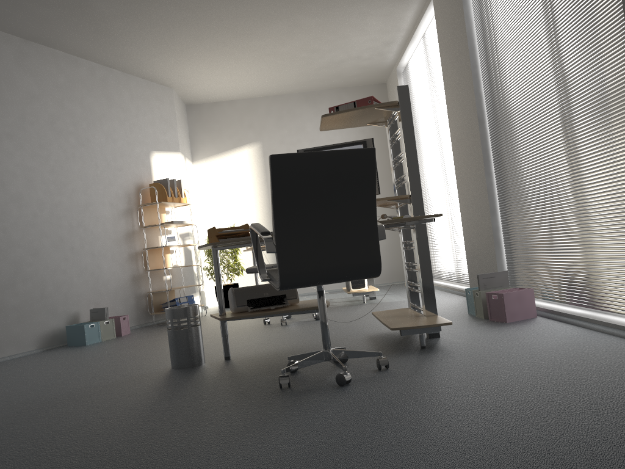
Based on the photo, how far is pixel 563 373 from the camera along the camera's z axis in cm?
219

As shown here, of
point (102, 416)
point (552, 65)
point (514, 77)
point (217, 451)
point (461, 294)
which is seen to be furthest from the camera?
point (461, 294)

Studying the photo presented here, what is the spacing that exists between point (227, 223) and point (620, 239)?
590 cm

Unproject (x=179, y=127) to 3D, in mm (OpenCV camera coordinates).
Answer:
(-1800, -1438, 7305)

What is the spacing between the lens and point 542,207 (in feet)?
11.9

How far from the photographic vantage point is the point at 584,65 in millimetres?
2917

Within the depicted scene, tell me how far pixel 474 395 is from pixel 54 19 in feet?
16.0

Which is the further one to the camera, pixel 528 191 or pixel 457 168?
pixel 457 168

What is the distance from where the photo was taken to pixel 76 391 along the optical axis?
2.98m

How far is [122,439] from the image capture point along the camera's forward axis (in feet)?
6.61

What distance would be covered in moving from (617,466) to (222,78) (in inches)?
258

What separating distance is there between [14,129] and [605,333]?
505cm

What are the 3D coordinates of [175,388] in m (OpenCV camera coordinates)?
(-0.70, 0.79, 2.78)

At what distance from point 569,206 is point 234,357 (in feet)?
7.43

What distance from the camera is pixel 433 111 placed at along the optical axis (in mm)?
6033

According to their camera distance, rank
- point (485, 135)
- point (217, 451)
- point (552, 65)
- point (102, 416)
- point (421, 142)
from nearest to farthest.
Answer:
point (217, 451) → point (102, 416) → point (552, 65) → point (485, 135) → point (421, 142)

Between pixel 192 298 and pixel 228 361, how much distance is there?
10.5 feet

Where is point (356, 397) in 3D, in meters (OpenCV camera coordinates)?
(0.18, 0.66, 2.19)

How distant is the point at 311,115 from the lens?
8.04 meters

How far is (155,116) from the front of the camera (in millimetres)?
6831

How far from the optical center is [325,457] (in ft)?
5.24

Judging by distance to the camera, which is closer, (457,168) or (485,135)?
(485,135)

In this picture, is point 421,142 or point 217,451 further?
point 421,142
